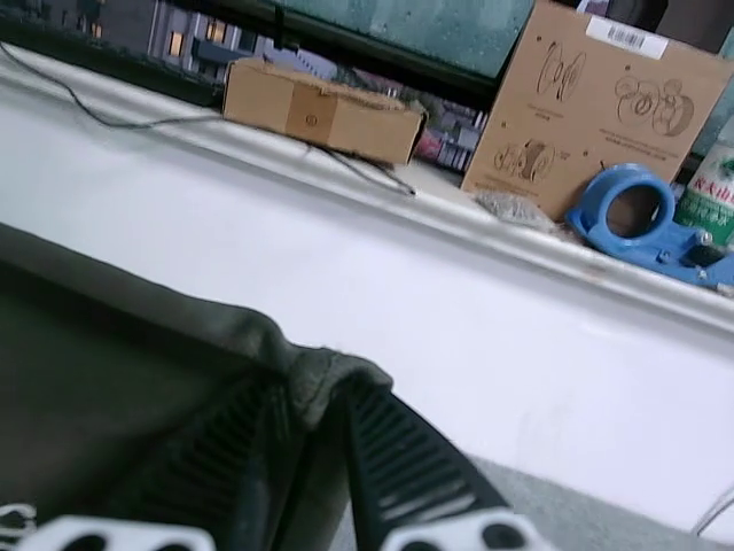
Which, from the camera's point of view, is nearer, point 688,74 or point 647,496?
point 688,74

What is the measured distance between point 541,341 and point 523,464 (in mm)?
179

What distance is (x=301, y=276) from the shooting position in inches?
22.75

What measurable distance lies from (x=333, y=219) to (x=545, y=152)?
0.246 meters

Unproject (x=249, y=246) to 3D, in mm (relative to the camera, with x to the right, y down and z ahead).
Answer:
(-138, -33, 568)

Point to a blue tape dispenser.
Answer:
[642,218]

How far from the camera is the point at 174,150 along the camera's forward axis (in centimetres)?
53.4

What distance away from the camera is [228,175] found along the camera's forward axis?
0.539 m

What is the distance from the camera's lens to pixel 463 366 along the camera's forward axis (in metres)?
0.612

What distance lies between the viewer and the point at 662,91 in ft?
1.744

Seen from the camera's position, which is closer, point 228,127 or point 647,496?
point 228,127

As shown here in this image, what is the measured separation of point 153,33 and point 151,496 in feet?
2.513

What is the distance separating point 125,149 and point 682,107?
0.577 meters

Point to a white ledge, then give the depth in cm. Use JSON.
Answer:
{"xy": [445, 198], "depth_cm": 54.3}

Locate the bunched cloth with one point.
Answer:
[309, 373]

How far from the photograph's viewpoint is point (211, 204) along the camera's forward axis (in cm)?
55.3

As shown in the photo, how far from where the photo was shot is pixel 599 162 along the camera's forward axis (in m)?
0.566

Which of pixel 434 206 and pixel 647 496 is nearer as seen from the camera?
pixel 434 206

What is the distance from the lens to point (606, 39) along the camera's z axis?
522 millimetres

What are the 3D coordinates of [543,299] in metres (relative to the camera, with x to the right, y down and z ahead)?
(0.185, 0.025, 0.572)
